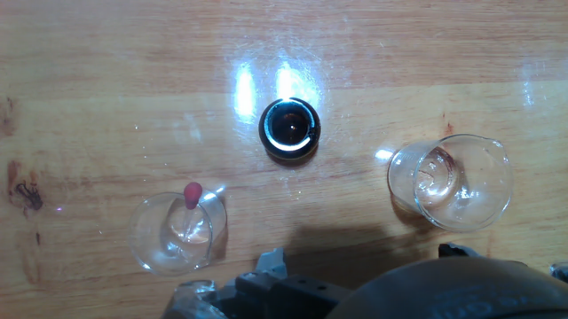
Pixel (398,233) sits 43 cm from the camera.
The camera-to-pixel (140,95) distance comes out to 42 cm.
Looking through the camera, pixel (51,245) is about 43 cm away.
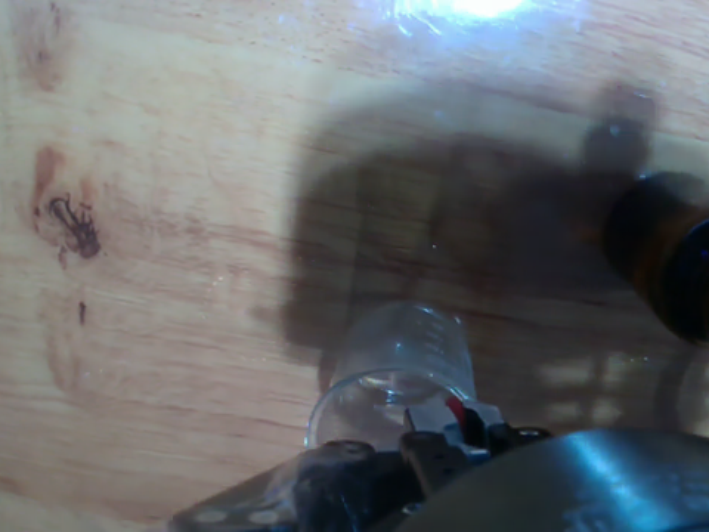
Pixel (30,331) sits 36 cm from the camera.
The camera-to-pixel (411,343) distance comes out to 26 cm.
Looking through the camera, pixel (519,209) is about 31 cm away.
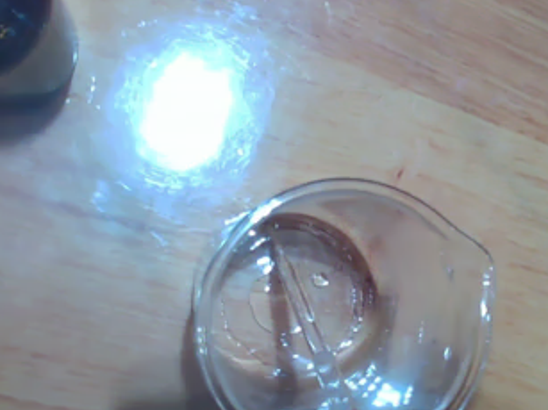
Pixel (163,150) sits 31 cm from the camera.
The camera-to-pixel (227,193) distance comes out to 32 cm.
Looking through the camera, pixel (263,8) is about 32 cm away.
